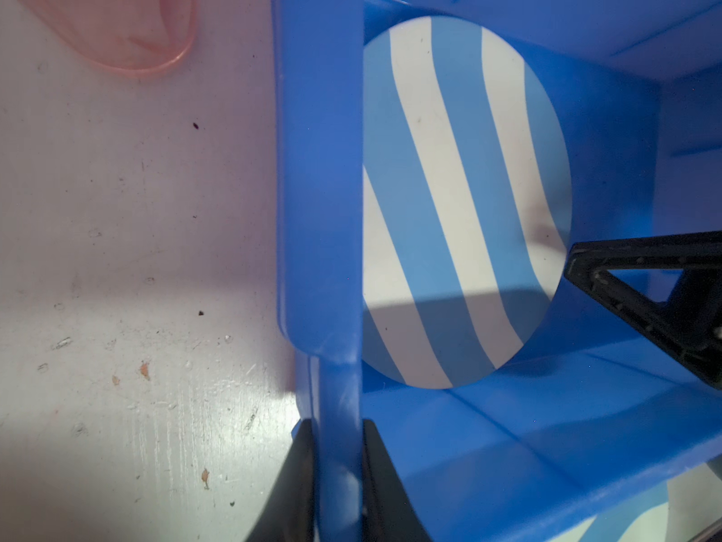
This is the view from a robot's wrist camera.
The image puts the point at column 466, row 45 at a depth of 0.178 m.
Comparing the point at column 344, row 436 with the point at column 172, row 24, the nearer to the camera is the point at column 344, row 436.
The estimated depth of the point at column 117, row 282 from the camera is 0.131 m.
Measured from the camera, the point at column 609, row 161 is 0.263 m away.
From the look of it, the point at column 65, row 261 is 0.122 m from the camera.
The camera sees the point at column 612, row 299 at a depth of 0.187 m.
